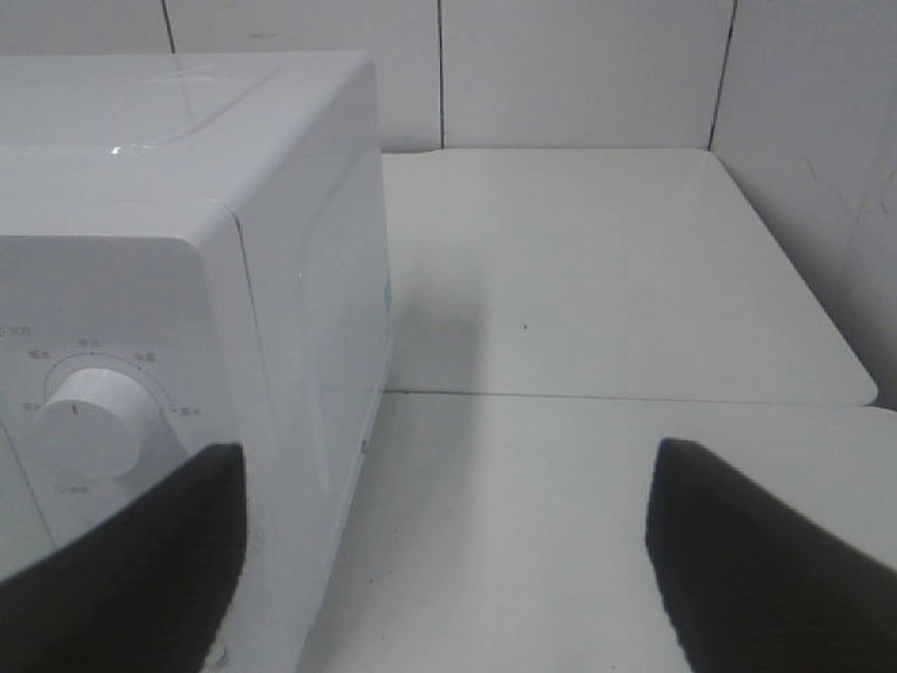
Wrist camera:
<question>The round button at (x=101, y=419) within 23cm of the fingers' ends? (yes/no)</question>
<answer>Yes</answer>
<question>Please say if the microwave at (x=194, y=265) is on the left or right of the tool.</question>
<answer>Looks like left.</answer>
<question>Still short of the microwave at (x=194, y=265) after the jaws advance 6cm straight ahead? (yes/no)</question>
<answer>Yes</answer>
